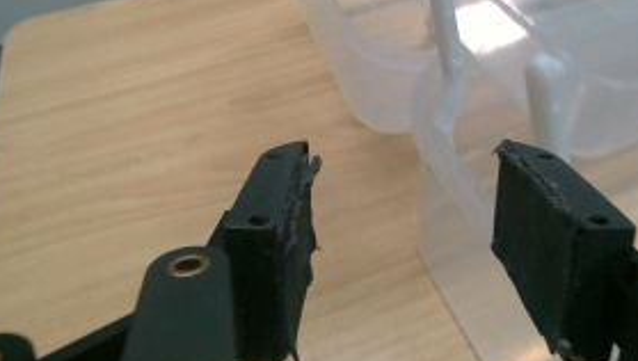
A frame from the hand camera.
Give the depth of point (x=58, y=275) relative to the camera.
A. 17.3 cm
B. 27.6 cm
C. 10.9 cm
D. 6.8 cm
B. 27.6 cm
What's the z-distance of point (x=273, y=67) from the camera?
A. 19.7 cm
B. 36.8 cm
B. 36.8 cm
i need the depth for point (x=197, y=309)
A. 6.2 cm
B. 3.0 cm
A. 6.2 cm
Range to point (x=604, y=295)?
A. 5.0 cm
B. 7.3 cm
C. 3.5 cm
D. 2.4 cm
B. 7.3 cm
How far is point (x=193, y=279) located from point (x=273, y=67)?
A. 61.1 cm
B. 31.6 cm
B. 31.6 cm
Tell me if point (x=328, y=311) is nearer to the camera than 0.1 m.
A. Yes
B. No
B. No
